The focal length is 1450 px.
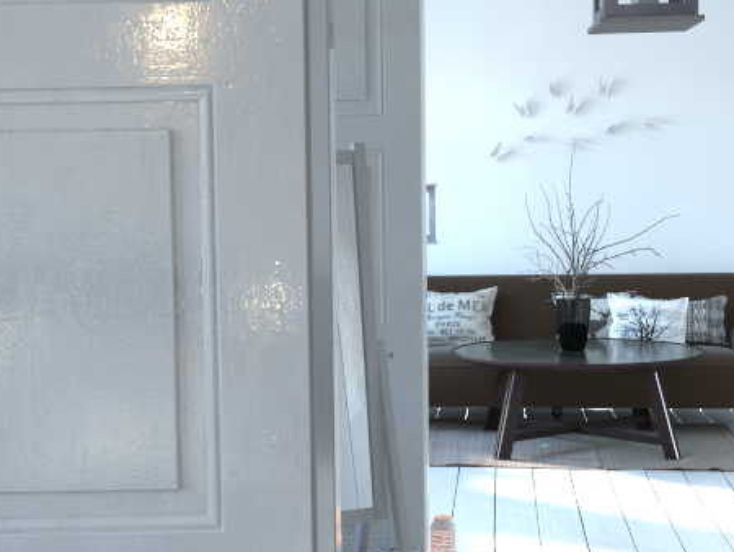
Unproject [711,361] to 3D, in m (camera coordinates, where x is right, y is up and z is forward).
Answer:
(1.86, -0.47, 7.99)

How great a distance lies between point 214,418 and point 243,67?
1.56 ft

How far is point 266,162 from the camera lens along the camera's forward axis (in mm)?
1948

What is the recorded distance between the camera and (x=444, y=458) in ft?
24.0

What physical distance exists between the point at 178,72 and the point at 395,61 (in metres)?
3.04

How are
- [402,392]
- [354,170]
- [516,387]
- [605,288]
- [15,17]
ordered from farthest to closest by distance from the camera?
[605,288], [516,387], [402,392], [354,170], [15,17]

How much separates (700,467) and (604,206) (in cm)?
232

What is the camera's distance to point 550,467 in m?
7.05

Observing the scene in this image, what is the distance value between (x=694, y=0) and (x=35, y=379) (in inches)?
76.5

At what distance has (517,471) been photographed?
7.01 meters

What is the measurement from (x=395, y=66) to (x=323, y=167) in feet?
9.21

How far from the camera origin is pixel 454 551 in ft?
17.1

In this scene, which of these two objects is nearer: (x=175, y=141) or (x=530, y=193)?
(x=175, y=141)

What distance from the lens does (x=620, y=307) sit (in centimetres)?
843

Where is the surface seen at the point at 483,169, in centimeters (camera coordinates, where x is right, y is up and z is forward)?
(71, 65, 898)

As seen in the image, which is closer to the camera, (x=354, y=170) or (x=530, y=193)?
(x=354, y=170)

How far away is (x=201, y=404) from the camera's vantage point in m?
1.97

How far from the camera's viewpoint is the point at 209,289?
6.41 feet

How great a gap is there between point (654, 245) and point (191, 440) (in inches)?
285

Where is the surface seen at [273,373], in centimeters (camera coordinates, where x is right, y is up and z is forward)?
(-13, -13, 197)

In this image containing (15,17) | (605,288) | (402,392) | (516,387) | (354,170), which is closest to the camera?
(15,17)

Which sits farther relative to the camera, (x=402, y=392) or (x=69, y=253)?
(x=402, y=392)

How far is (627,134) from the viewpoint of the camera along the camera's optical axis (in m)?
8.89
